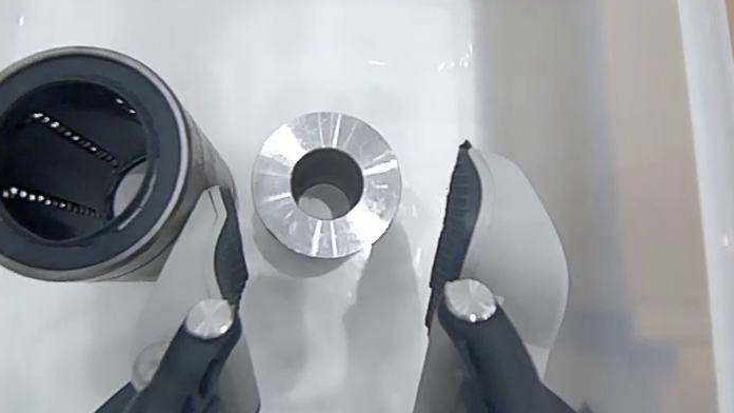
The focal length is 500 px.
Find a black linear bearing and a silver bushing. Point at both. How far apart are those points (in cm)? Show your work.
Black linear bearing: at (70, 161), depth: about 13.5 cm
Silver bushing: at (326, 197), depth: about 14.1 cm
Difference in the image plane: about 7.0 cm
Depth difference = 14.1 - 13.5 = 0.6 cm
Distance = sqrt(difference in the image plane^2 + depth difference^2) = sqrt(7.0^2 + 0.6^2) = 7.0 cm
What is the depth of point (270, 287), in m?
0.173
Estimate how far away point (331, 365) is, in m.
0.170
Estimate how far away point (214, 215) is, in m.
0.113
